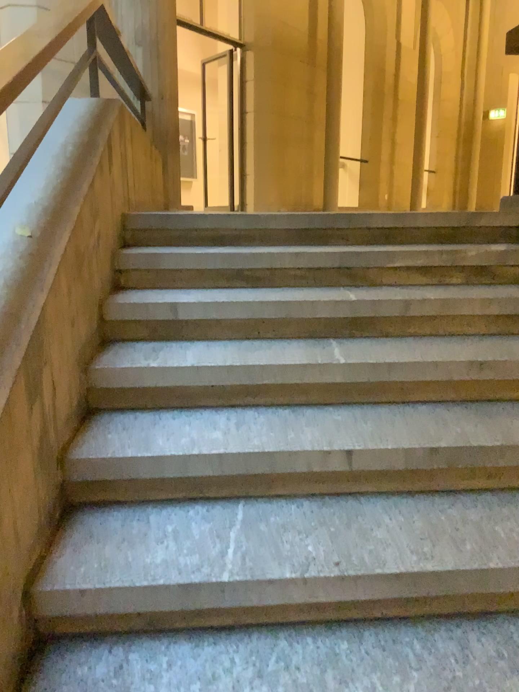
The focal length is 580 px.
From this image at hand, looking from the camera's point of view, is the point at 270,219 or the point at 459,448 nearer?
the point at 459,448

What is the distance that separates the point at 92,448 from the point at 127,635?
0.49 meters

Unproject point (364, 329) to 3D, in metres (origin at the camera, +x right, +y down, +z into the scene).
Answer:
(0.40, -0.03, 2.18)

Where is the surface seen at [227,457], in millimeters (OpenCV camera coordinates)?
(-84, 317, 1538)

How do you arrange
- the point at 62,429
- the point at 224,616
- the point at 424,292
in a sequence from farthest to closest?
1. the point at 424,292
2. the point at 62,429
3. the point at 224,616

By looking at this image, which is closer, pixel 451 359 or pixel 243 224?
pixel 451 359

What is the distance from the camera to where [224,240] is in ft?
8.73

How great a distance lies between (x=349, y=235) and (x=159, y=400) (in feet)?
4.42

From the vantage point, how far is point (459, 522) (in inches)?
58.3

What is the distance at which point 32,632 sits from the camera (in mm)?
1252

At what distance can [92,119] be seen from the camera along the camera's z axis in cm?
243

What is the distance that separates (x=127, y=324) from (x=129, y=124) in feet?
4.51

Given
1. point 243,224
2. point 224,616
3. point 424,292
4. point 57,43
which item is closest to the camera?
point 224,616

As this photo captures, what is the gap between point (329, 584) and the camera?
1.25m

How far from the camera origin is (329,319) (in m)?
2.18

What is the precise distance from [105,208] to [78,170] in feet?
0.79

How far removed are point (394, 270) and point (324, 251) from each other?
342mm

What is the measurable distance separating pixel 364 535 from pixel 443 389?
67cm

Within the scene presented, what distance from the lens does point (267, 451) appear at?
157 centimetres

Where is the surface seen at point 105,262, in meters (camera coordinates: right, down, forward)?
(-0.58, -0.29, 2.17)

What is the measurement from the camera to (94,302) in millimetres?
1950

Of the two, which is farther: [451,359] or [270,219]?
[270,219]

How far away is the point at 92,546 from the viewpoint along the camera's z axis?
1.37 meters
